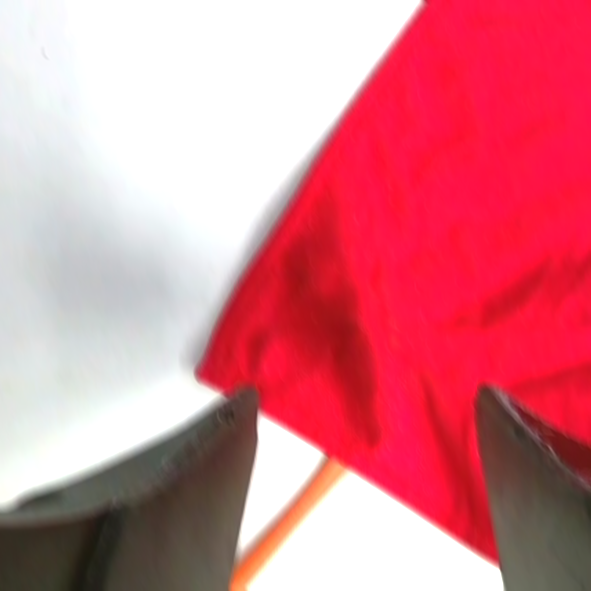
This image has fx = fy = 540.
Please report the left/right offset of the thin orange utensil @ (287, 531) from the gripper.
The lateral offset of the thin orange utensil @ (287, 531) from the gripper fingertips is 2.7 centimetres left.

